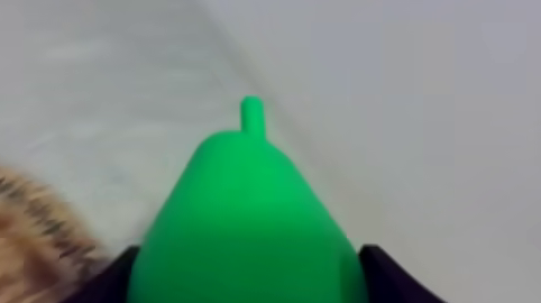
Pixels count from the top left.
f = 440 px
Could you estimate how far the point at <255, 24> is from the camera? Roughly is fine. Use a full sentence. Relative to the camera, the point at <255, 24> sits at a depth of 18 inches.
Could you estimate how far the point at <440, 125> is from the camera? Roughly is fine. Use a full sentence. Relative to the camera, the point at <440, 125> sits at a depth of 14 inches.
Could you estimate how far the point at <468, 56> is from the camera? Roughly is fine. Use a full sentence. Relative to the camera, the point at <468, 56> sits at a depth of 13 inches.
